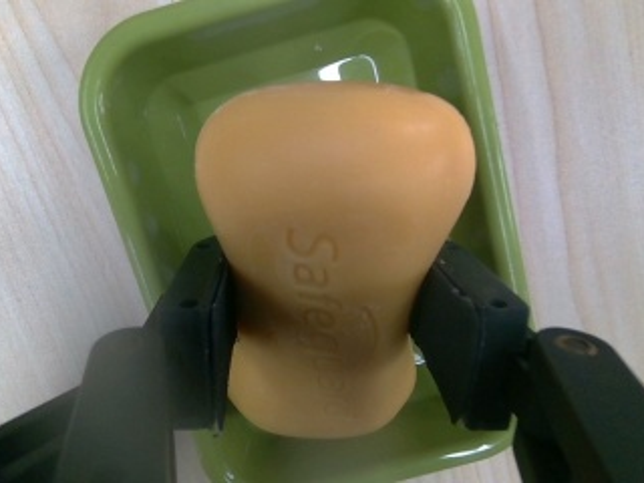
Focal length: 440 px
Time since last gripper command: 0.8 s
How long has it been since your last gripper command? It has been 0.8 s since my last gripper command.
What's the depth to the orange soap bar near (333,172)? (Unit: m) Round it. Roughly 0.07 m.
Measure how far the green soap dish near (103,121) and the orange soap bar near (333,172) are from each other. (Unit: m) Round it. Roughly 0.06 m.
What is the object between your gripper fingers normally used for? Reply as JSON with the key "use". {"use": "washing hands and body"}
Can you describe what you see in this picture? A dark gripper is closed around an orange bar of soap above a green rectangular dish on a pale wooden surface.
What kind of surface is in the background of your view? It is a pale surface with a wood grain.
